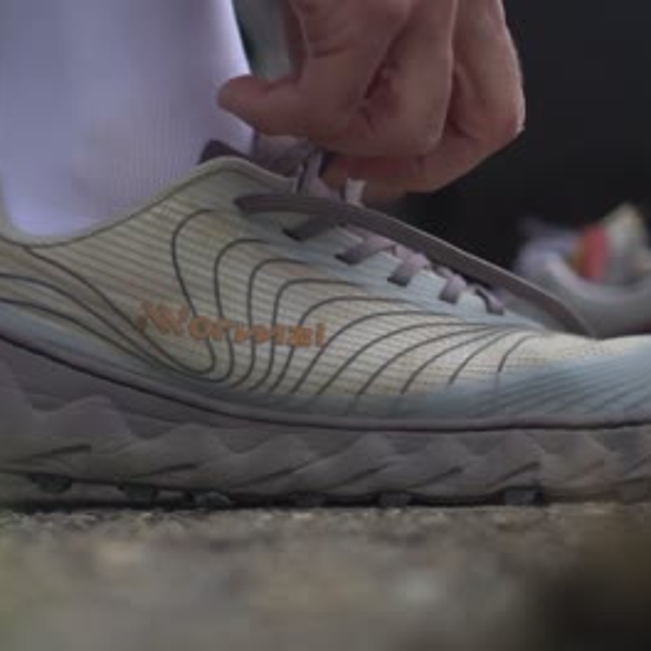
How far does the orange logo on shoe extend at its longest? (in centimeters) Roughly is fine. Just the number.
6

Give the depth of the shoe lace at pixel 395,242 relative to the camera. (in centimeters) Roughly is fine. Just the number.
82

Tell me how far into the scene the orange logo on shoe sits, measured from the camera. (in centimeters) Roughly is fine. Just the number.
80

